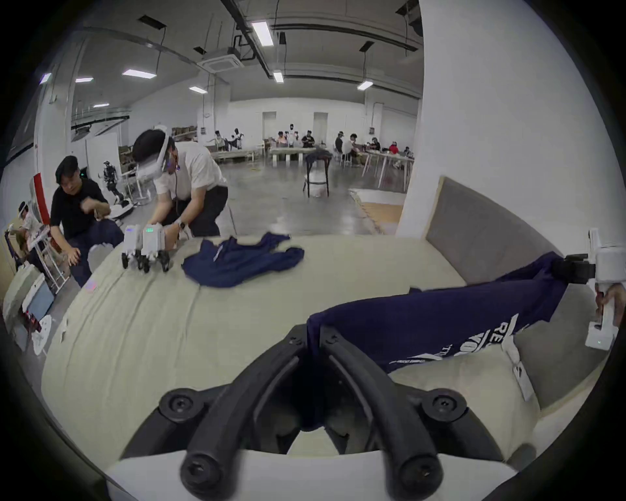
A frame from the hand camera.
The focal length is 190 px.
What distance separates the spot at pixel (239, 214) from the spot at pixel (239, 209)?
A: 0.19 m B: 0.32 m C: 0.11 m
A
depth check: the spot at pixel (333, 110) vs the spot at pixel (239, 214), which is farther
A: the spot at pixel (333, 110) B: the spot at pixel (239, 214)
A
How far back from the lens is the spot at pixel (431, 275)?
A: 0.40 m B: 0.69 m
B
4.9 m — is the spot at pixel (369, 205) closer than that to the camera?
A: No B: Yes
B
In this photo, does the spot at pixel (239, 209) lie less than 5 m from the point the shot was taken from?
A: No B: Yes
B
